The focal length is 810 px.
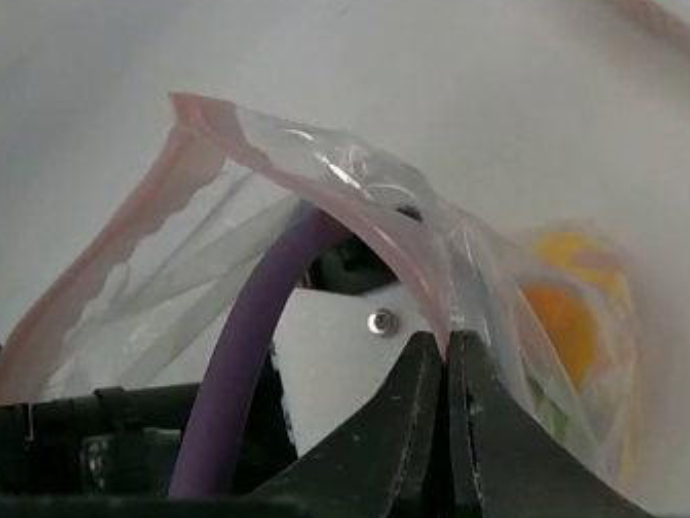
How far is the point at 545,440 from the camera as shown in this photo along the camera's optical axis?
0.094 meters

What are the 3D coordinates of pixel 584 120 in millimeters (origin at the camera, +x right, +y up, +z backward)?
(129, 75, -422)

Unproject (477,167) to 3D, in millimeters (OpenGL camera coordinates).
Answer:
(72, 50, -432)

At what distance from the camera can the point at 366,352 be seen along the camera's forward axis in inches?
6.11

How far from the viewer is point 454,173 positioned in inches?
17.10

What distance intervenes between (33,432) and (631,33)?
0.367m

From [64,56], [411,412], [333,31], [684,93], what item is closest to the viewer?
[411,412]

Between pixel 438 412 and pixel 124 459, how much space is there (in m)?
0.106

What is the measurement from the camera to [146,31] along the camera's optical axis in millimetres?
518

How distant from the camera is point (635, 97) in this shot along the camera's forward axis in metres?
0.417

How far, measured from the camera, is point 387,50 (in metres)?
0.467

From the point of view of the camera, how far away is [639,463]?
0.367m

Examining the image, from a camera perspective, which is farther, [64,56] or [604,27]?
[64,56]

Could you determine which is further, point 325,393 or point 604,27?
point 604,27

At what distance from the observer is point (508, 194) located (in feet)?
1.386

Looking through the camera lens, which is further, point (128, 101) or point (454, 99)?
point (128, 101)

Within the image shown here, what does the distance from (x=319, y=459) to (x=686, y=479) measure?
32.4 cm

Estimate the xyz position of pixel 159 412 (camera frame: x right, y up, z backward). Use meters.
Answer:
(-0.044, -0.036, -0.201)

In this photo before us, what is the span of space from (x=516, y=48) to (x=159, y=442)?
33.0cm

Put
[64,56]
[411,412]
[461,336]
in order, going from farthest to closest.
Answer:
[64,56], [461,336], [411,412]

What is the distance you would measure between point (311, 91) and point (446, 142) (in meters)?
0.089

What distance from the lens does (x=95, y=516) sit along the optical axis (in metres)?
0.036

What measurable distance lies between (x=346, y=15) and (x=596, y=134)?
168 mm
